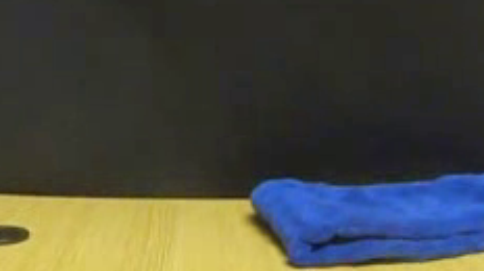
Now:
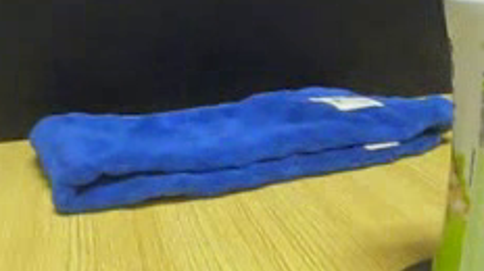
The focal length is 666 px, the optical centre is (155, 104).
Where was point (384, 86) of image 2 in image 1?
out of view
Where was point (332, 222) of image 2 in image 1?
out of view
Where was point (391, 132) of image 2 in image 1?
out of view
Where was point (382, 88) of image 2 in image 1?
out of view
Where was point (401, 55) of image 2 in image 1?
out of view
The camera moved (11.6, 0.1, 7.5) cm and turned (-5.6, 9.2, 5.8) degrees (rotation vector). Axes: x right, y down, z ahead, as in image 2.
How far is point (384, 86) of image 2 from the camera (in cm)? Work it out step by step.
Same point in image 1: out of view, so can't triangulate
Depth by eye ≈ 69.5 cm
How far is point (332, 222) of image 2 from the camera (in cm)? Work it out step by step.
Same point in image 1: out of view, so can't triangulate
Depth by eye ≈ 45.8 cm
